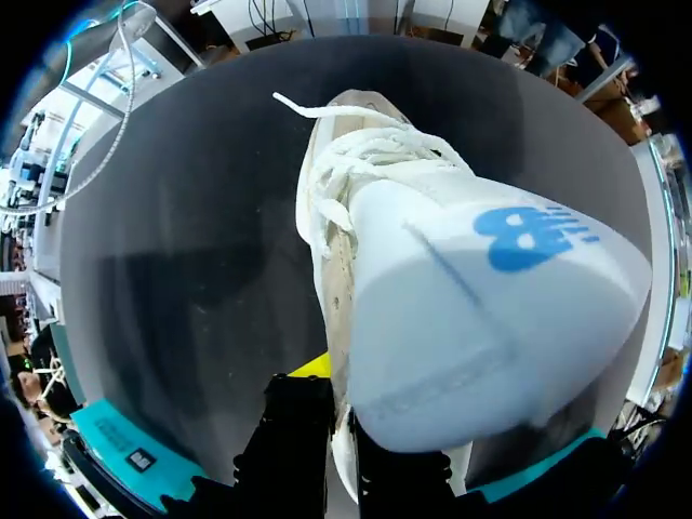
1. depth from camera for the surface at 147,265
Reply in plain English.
The depth is 210 millimetres.
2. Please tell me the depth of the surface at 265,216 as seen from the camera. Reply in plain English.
195 millimetres from the camera.
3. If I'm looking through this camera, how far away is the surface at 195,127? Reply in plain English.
I'd say 205 millimetres.
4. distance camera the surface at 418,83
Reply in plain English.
Depth: 182 millimetres.
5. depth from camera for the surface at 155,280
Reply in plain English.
Approximately 209 millimetres.
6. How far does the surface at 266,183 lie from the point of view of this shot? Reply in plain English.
The depth is 195 millimetres.
